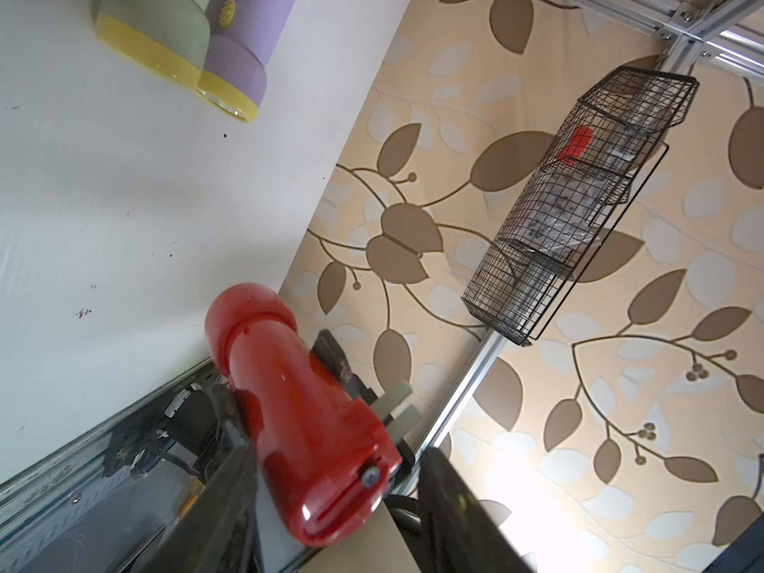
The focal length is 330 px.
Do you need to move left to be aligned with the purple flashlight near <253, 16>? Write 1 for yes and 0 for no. 1
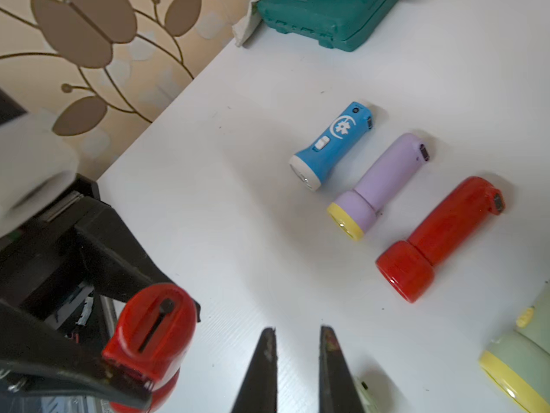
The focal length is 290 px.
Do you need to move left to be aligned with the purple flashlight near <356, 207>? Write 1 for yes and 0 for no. 0
